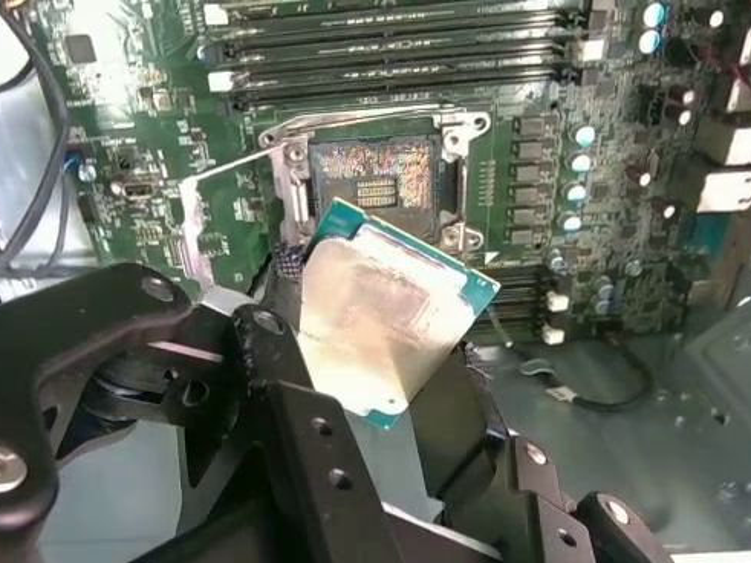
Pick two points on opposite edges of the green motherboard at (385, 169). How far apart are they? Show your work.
Actual size ≈ 28.6 cm
Opposite edges: (72, 169), (719, 169)
Size in pixels = 719 - 72 = 647 px
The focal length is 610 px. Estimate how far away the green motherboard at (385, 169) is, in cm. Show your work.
Depth = focal length · actual size / size in pixels = 610 · 28.6 / 647 = 27.0 cm
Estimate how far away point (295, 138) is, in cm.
26.8
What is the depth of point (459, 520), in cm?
11.5
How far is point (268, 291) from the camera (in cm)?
13.6
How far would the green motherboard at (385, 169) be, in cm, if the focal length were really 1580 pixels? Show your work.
Depth = focal length · actual size / size in pixels = 1580 · 28.6 / 647 = 69.8 cm
